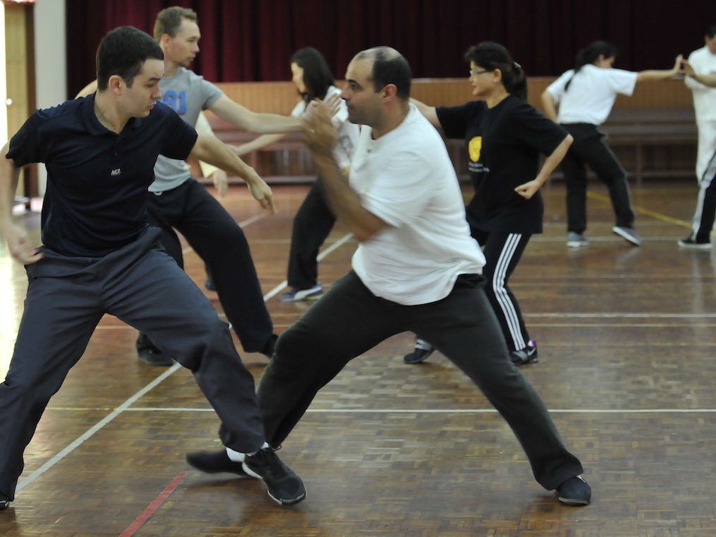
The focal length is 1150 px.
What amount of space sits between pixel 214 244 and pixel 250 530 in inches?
88.2

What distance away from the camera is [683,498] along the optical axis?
3887mm

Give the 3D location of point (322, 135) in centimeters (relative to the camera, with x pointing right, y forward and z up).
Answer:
(-10, 336, 39)

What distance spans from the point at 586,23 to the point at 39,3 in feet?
24.8

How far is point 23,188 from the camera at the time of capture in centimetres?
1413

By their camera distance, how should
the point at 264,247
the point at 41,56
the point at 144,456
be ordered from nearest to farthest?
the point at 144,456
the point at 264,247
the point at 41,56

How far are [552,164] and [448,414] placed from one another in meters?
1.54

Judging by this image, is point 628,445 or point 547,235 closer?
point 628,445

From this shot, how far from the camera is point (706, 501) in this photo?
3.86 m

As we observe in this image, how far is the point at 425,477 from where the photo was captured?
4.18 m

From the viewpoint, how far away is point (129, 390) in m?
5.53

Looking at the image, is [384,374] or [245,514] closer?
[245,514]

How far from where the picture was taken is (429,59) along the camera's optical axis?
1668 centimetres

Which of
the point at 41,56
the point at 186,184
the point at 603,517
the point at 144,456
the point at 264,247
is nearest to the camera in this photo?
the point at 603,517

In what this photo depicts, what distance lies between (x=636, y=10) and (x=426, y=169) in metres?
13.7

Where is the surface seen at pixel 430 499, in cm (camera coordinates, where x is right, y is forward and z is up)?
(25, 396, -80)

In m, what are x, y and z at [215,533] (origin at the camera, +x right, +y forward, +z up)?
(-0.46, 3.70, -0.85)

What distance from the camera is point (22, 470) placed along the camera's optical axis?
3.99 m

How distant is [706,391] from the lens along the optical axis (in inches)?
207

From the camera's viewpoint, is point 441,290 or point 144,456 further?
point 144,456

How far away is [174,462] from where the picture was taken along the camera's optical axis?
441 centimetres

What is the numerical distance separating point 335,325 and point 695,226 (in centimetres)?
620

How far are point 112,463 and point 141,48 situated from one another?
1.63m
